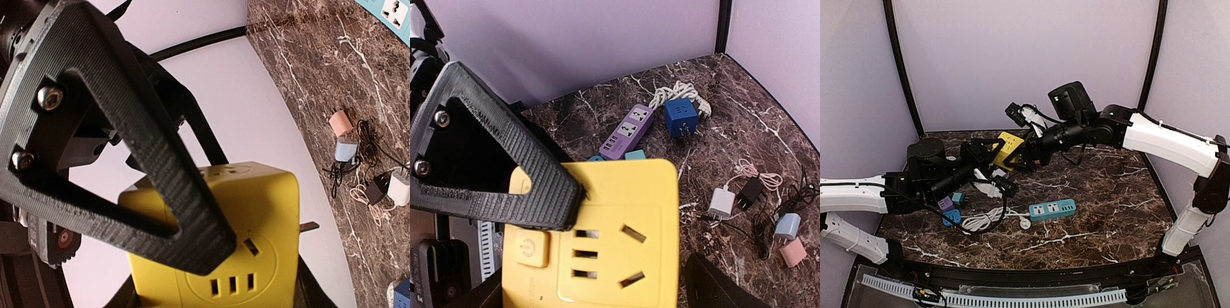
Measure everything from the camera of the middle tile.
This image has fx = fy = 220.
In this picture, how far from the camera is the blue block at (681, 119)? ~432 millimeters
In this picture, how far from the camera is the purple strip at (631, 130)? ~468 millimeters
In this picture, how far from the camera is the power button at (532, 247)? ~63 millimeters
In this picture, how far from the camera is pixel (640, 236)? ~61 millimeters
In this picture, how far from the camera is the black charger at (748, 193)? ~350 millimeters
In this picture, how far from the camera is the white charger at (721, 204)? ~350 millimeters
